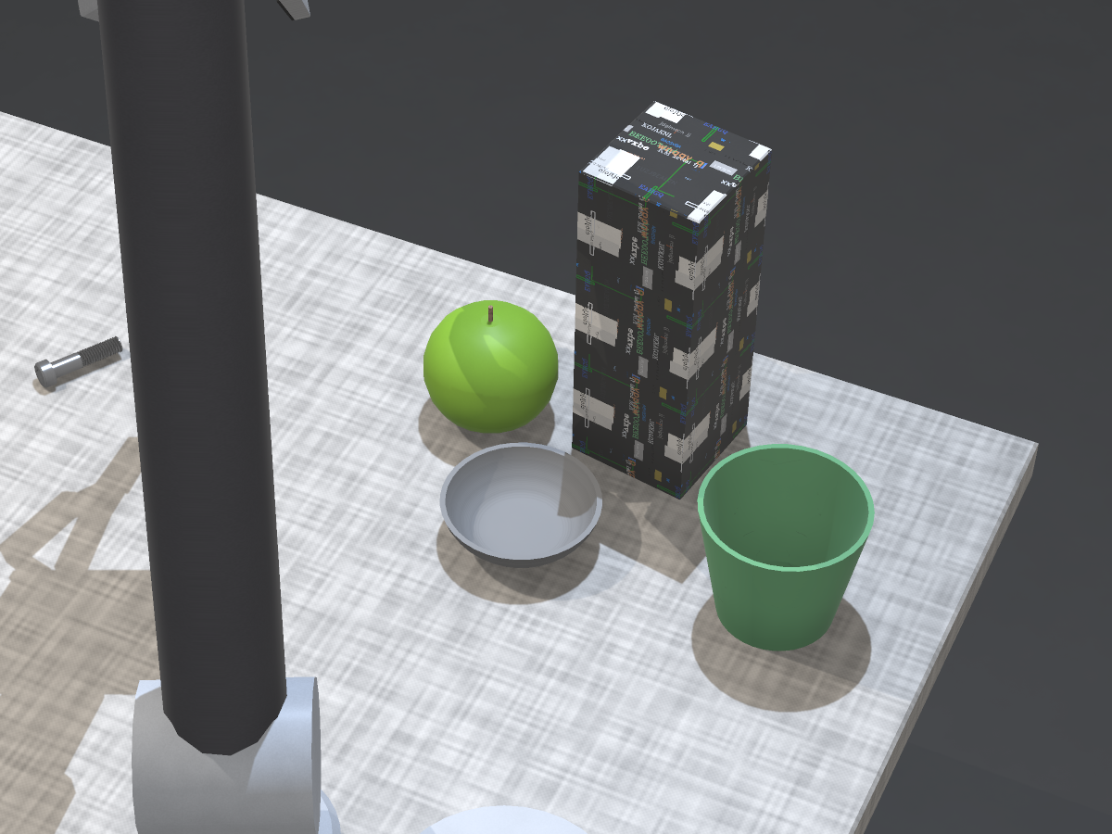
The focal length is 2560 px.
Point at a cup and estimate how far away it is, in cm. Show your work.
Location: (783, 529)
Edges: (732, 634), (811, 448)
Apparent span = √((811 - 732)² + (634 - 448)²) = 202 px
Real span ≈ 10.5 cm
Depth = focal length × real span / apparent span = 2560 × 10.5 / 202 = 133.1 cm
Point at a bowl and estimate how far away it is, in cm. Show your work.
Location: (521, 504)
Edges: (440, 505), (601, 505)
Apparent span = 601 - 440 = 161 px
Real span ≈ 8.7 cm
Depth = focal length × real span / apparent span = 2560 × 8.7 / 161 = 138.3 cm
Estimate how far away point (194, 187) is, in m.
0.99
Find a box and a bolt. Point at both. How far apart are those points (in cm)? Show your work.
Box: pixel (667, 296), depth ≈ 132.1 cm
Bolt: pixel (75, 361), depth ≈ 147.3 cm
Offset in the image plane ≈ 33.5 cm
Depth offset = 147.3 - 132.1 = 15.2 cm
Straight-line distance = √(offset in the image plane² + depth offset²) = √(33.5² + 15.2²) = 36.8 cm
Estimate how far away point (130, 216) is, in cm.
100.0
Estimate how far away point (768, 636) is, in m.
1.33
